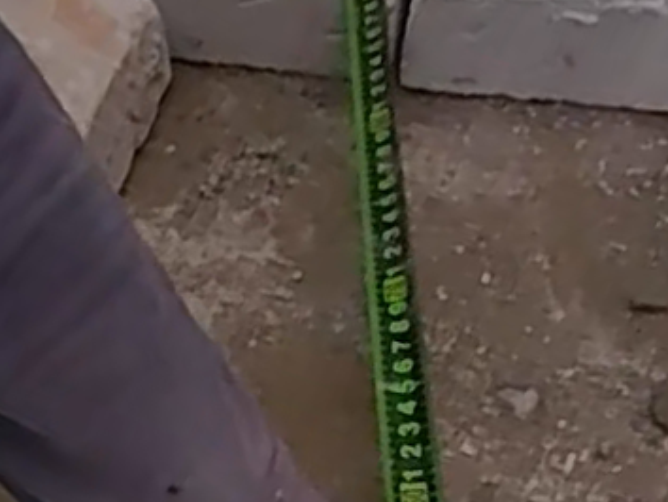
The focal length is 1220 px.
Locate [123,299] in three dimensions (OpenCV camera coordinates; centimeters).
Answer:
(-5.5, 1.3, 31.8)

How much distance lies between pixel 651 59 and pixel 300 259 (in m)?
0.232

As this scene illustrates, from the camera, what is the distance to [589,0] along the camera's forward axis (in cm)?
65.2

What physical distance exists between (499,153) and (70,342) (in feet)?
1.314

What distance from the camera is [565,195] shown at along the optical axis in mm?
658

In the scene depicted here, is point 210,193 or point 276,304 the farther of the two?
point 210,193

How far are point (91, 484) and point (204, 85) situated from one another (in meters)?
0.430

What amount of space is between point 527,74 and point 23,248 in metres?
0.439

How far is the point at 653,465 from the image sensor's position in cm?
54.0

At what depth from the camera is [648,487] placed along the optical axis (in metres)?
0.531

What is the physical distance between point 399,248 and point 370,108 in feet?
0.296

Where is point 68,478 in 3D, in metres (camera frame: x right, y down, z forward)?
(-0.069, 0.059, 0.318)

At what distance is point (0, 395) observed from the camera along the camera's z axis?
1.005 feet

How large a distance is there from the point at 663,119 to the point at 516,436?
24.9 cm

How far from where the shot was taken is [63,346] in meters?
0.309

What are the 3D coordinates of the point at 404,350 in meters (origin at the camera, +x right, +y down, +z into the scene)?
(0.030, 0.042, 0.512)

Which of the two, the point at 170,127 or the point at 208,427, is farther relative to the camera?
the point at 170,127

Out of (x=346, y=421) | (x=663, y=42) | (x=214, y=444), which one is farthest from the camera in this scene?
(x=663, y=42)

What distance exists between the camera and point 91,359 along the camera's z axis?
1.020ft

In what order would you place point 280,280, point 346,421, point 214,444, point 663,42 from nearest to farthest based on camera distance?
point 214,444 < point 346,421 < point 280,280 < point 663,42

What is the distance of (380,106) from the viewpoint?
23.46 inches

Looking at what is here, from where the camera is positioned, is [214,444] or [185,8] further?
[185,8]

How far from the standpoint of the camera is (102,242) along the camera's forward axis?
0.315 meters
